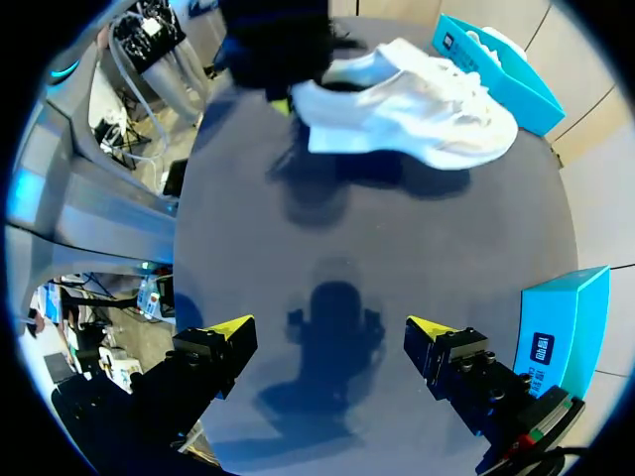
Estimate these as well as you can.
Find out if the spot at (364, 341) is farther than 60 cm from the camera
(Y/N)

N.

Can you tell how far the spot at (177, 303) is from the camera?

28.9 cm.

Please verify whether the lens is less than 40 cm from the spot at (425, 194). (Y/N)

Y.

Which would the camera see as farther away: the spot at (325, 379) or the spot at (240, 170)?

The spot at (240, 170).

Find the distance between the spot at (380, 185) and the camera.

30.5 cm.

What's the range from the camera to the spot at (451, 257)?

28.3 cm.

